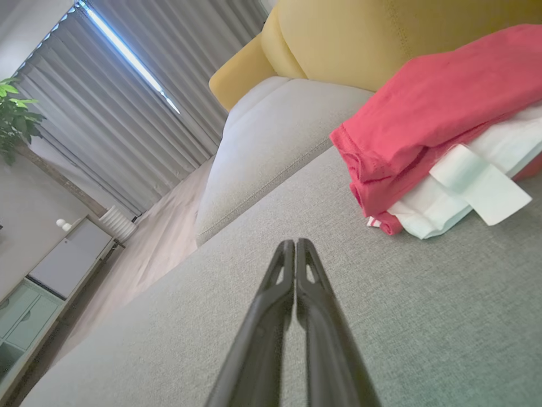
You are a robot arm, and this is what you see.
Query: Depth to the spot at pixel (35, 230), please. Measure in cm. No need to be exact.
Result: 266
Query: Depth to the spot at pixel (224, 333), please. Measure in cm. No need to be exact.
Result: 24
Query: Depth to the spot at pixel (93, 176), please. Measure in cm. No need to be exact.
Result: 382
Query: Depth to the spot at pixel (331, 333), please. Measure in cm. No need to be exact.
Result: 6
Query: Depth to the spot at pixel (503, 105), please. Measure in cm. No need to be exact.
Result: 16
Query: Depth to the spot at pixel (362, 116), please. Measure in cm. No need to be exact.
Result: 25
